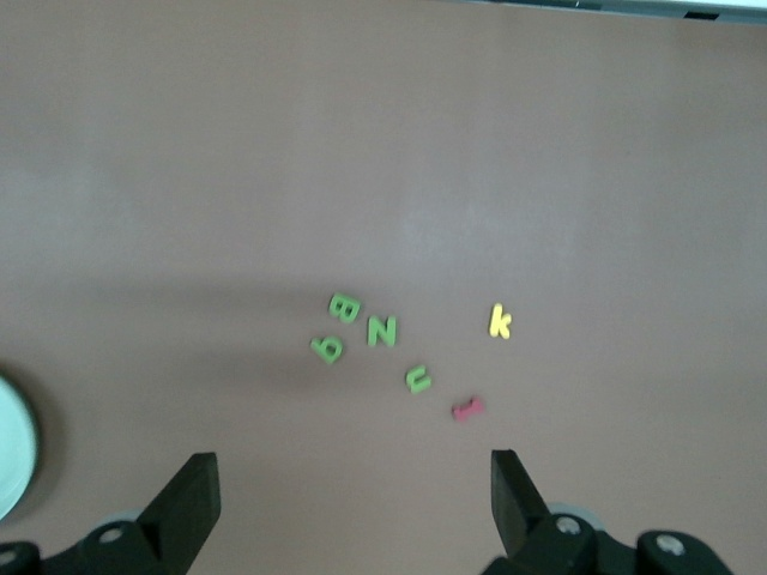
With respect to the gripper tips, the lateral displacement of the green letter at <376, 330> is 0.4 cm right.
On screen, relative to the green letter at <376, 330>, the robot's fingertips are lower.
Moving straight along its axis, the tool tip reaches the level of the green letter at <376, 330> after 34.6 cm.
